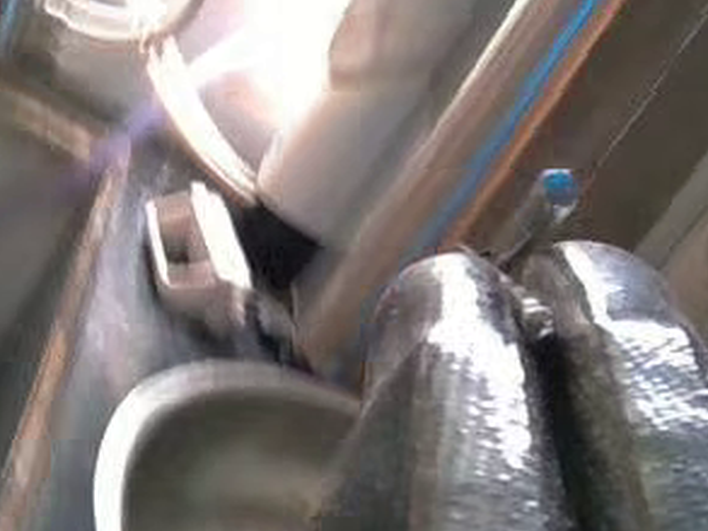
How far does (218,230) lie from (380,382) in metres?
0.324

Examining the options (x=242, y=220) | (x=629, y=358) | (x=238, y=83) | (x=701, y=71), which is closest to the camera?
(x=629, y=358)

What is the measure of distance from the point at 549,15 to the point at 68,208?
28.0 centimetres

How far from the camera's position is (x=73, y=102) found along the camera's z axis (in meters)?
0.522

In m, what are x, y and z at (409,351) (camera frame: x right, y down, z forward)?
(0.004, 0.007, 0.072)

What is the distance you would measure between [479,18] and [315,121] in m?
0.085

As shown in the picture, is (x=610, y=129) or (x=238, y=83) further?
(x=238, y=83)

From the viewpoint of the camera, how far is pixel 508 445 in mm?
63

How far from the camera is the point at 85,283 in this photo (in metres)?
0.345

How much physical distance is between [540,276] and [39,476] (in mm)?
184

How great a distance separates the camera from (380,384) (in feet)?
0.236

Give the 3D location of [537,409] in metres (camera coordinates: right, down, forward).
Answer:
(0.013, 0.010, 0.068)

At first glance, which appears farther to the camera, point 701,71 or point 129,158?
point 129,158

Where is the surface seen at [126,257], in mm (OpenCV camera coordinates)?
(-88, -3, 376)

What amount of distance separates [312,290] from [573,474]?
31.9cm

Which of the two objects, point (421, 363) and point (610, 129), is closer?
point (421, 363)

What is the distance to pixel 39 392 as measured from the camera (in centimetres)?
27.8

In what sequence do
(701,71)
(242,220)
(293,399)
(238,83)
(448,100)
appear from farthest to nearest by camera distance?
(238,83)
(242,220)
(448,100)
(701,71)
(293,399)

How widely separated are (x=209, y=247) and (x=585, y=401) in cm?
31.1

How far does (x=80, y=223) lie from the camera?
0.431 metres

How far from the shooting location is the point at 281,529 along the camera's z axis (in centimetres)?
25.1

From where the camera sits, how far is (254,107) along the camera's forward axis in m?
0.544

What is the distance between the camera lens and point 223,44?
0.530 m
